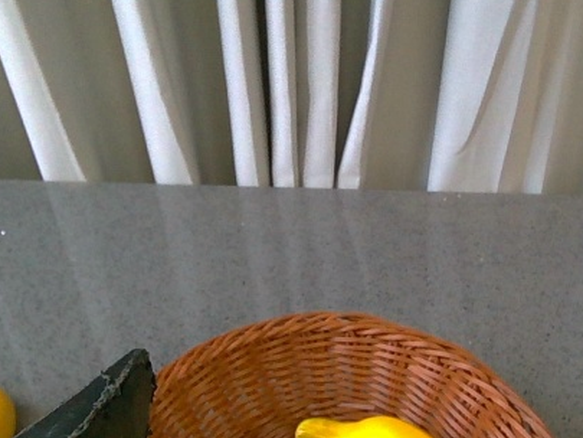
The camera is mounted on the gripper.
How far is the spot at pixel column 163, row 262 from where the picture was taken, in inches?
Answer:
21.0 in.
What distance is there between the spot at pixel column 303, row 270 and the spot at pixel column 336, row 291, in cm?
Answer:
4.3 cm.
